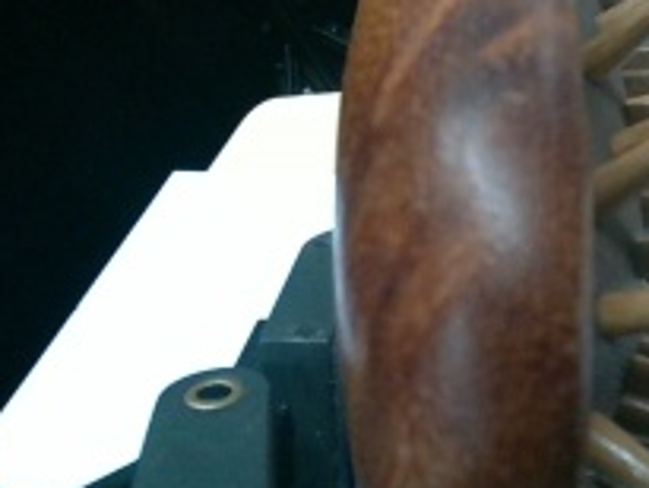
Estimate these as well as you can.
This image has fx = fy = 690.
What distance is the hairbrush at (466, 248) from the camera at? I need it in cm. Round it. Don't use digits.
five centimetres

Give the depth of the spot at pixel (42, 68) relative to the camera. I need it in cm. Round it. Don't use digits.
one hundred thirteen centimetres

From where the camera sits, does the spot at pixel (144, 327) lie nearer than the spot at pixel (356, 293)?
no

